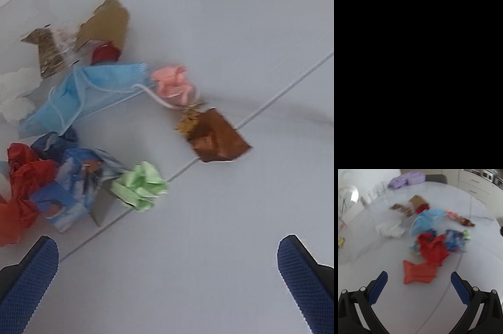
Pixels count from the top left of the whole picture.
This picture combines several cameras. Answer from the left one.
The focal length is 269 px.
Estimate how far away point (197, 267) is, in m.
0.206
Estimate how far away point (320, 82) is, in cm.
24.8
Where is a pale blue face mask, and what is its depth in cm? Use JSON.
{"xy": [86, 95], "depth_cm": 26.4}
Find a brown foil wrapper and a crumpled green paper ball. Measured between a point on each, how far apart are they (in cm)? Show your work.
Brown foil wrapper: pixel (218, 136), depth ≈ 23.0 cm
Crumpled green paper ball: pixel (140, 186), depth ≈ 22.1 cm
Difference in the image plane ≈ 7.9 cm
Depth difference = 23.0 - 22.1 = 0.9 cm
Straight-line distance = √(difference in the image plane² + depth difference²) = √(7.9² + 0.9²) = 8.0 cm
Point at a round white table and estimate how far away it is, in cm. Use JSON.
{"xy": [276, 60], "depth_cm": 27.0}
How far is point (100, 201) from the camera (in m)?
0.245
